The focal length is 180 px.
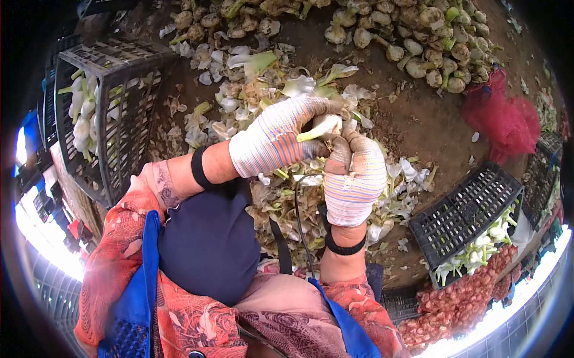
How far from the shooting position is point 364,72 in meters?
0.36

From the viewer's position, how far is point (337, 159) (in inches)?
8.52

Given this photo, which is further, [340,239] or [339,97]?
[339,97]

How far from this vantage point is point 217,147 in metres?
0.23

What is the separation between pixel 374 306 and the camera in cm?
21.4

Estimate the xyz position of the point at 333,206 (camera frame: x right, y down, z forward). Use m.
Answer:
(0.050, 0.030, 0.239)

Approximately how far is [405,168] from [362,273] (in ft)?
1.07

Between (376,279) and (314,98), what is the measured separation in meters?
0.48

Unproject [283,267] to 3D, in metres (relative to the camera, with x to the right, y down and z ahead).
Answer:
(-0.029, 0.195, 0.399)

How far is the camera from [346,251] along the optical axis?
270 millimetres

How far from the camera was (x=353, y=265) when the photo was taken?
28.3 centimetres

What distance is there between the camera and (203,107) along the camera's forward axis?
430 millimetres

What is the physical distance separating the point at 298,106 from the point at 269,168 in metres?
0.09

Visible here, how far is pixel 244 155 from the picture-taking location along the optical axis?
219 mm

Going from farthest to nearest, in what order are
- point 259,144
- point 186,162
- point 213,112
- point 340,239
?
point 213,112 > point 340,239 > point 186,162 > point 259,144

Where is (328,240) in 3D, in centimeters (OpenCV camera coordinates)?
(5.5, 9.6, 29.6)

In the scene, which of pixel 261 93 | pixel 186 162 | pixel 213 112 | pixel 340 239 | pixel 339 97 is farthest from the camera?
pixel 213 112

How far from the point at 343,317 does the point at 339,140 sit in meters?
0.23

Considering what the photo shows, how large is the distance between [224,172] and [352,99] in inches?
11.53

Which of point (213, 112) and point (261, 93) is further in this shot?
point (213, 112)

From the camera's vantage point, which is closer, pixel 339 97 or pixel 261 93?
pixel 261 93

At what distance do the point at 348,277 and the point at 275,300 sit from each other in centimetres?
15.6

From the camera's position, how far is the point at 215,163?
9.01 inches
